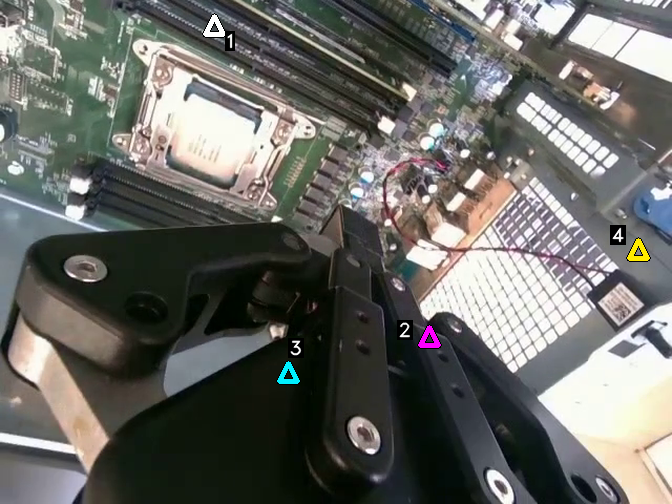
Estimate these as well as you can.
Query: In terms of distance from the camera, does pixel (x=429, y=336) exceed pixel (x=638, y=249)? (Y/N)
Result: N
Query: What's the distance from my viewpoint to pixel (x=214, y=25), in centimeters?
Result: 20.3 cm
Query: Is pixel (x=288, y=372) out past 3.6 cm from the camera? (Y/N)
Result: Y
